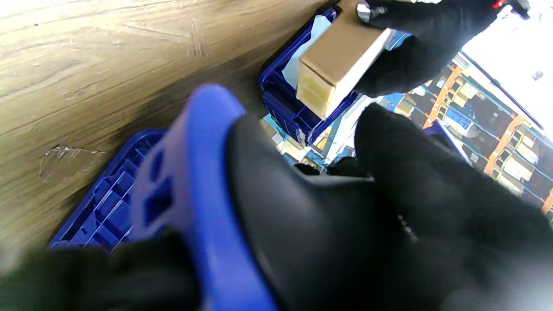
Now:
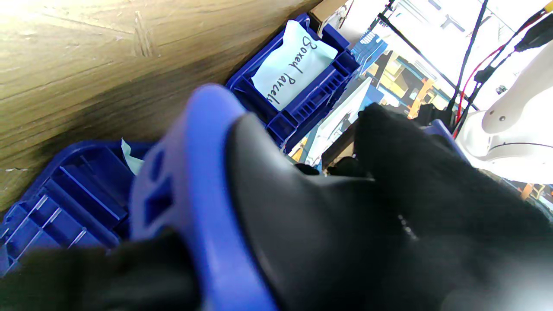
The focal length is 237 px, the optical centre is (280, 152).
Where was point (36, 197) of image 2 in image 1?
[116, 174]
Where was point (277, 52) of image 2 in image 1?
[304, 45]
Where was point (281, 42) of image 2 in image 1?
[308, 37]
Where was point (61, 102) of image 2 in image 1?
[133, 96]
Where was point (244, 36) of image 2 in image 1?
[275, 33]
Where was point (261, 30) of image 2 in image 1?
[291, 26]
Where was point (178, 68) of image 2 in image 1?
[220, 65]
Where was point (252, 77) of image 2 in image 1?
[282, 70]
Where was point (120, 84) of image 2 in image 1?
[176, 80]
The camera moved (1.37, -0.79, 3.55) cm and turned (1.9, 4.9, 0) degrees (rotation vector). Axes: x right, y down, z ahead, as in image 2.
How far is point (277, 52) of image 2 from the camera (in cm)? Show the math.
Match in image 1: (304, 45)
Lens distortion: small
Corrected for the turn = (304, 45) rotated by (-1.9, -4.9, 0) degrees = (283, 55)
Parallax in x = 283 - 277 = 6 px, too small to triangulate
Estimated depth ≈ 39.6 cm
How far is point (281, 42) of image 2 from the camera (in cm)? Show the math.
Match in image 1: (308, 37)
Lens distortion: small
Corrected for the turn = (308, 37) rotated by (-1.9, -4.9, 0) degrees = (287, 47)
Parallax in x = 287 - 281 = 6 px, too small to triangulate
Estimated depth ≈ 39.8 cm
